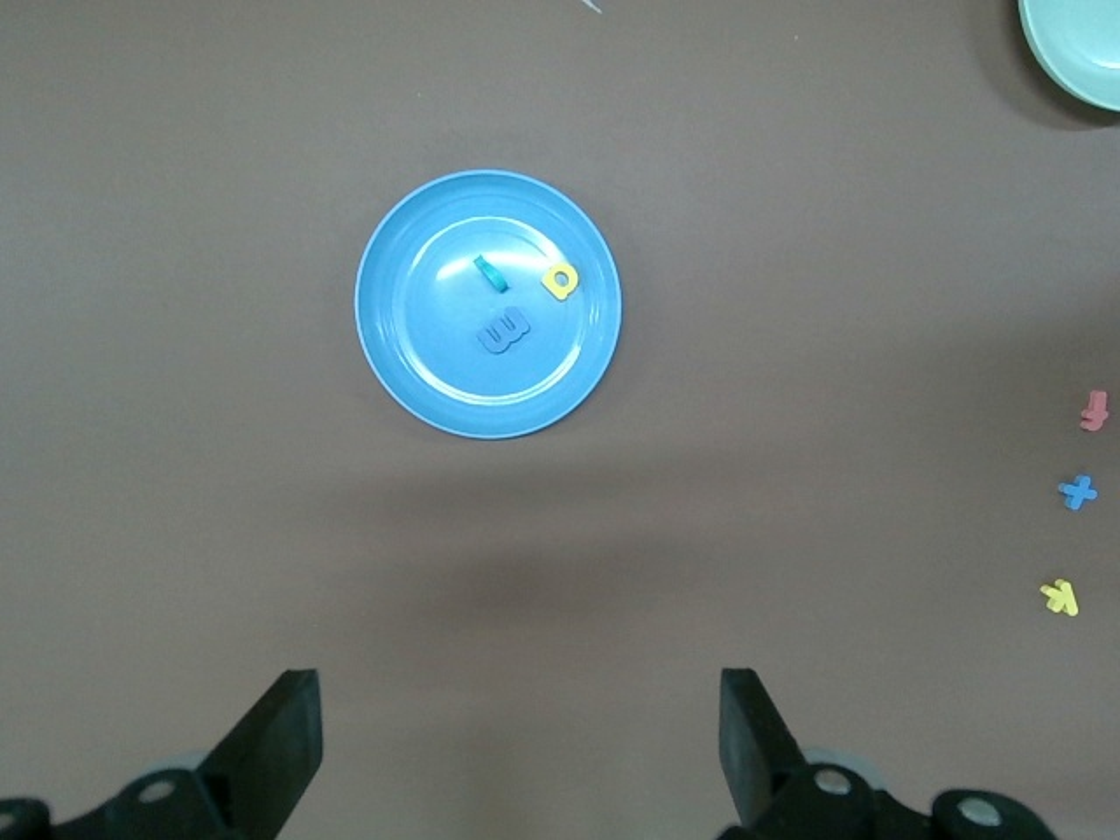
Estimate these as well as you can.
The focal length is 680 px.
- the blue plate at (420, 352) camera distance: 52 cm
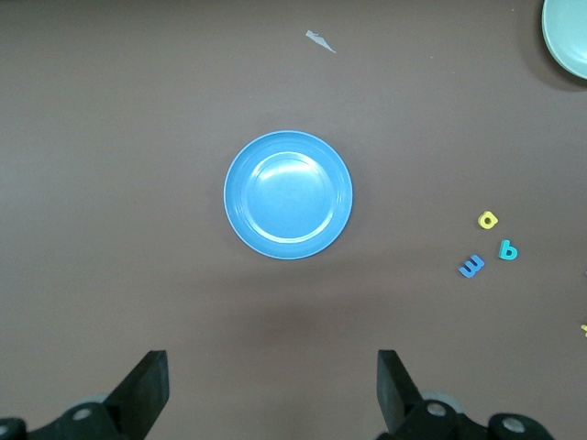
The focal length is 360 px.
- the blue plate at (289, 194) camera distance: 56 cm
